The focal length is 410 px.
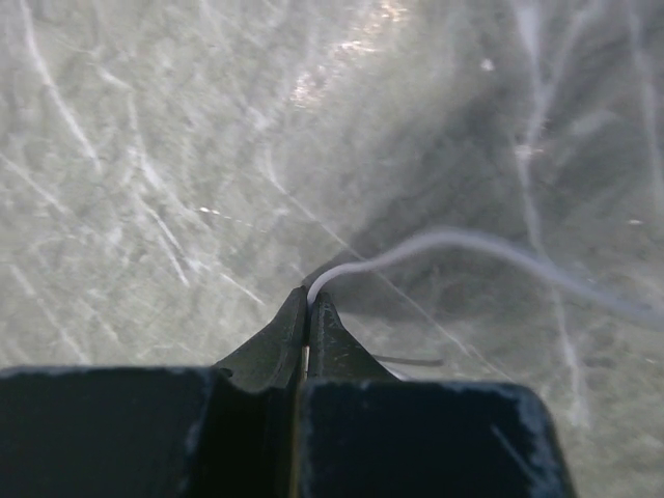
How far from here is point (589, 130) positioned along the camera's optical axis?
100 mm

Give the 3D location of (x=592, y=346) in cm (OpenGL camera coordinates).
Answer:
(8.5, -3.1, -13.0)

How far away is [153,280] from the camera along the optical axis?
0.17 m

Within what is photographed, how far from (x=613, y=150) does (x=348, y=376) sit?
0.286 feet

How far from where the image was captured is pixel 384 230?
5.15 inches

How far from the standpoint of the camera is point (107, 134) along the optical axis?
5.63 inches

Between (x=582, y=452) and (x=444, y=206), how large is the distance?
0.12 meters

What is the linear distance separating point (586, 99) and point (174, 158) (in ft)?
0.41

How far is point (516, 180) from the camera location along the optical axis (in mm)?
111

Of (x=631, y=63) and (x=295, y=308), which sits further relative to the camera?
(x=295, y=308)

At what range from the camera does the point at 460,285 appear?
0.13 m

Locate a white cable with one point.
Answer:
(467, 244)

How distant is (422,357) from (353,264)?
46 mm

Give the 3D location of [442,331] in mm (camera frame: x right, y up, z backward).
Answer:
(40, -28, -144)

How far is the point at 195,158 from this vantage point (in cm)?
13.8

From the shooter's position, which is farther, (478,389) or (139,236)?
(139,236)

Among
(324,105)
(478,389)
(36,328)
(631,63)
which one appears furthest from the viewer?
(36,328)

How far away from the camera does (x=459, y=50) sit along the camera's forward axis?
100 mm
